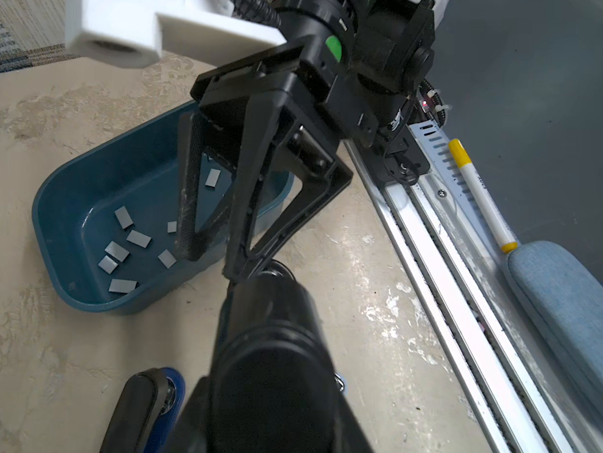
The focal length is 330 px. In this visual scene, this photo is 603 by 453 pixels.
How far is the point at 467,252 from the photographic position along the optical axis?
1.236 feet

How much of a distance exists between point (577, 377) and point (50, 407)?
46.2cm

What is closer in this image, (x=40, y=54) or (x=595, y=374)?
(x=595, y=374)

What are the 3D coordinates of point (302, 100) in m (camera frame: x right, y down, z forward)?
(-0.001, -0.052, 0.143)

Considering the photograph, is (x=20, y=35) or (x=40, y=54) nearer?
(x=20, y=35)

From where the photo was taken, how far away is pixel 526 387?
1.074 feet

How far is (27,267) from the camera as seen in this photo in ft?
1.082

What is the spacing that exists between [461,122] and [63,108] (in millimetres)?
560

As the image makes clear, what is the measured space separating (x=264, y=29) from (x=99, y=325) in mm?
305

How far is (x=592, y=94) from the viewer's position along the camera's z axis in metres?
0.495

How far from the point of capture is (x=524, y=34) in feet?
1.798

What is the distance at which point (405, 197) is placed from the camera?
0.407 meters

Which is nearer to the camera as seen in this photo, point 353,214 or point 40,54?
point 353,214

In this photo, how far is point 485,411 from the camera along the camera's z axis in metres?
0.315

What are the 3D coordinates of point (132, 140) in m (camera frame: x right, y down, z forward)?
(-0.188, -0.089, 0.339)

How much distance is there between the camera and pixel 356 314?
13.38 inches

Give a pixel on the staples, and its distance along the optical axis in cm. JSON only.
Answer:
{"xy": [124, 249], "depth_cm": 34.1}

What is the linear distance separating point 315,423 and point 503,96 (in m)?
0.545
